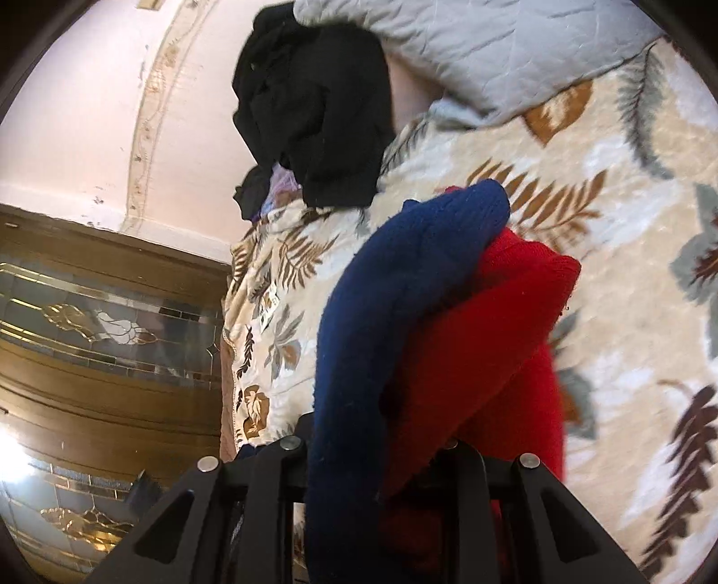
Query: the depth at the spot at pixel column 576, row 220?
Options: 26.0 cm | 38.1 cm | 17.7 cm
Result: 17.7 cm
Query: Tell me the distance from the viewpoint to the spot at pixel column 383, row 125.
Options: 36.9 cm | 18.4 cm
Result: 36.9 cm
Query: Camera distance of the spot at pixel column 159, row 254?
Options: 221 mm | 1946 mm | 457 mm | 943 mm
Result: 943 mm
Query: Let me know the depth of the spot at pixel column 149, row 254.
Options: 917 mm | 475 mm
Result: 917 mm
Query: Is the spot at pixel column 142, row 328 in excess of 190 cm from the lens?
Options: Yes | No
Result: No
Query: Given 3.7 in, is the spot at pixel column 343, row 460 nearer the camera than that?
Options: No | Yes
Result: Yes
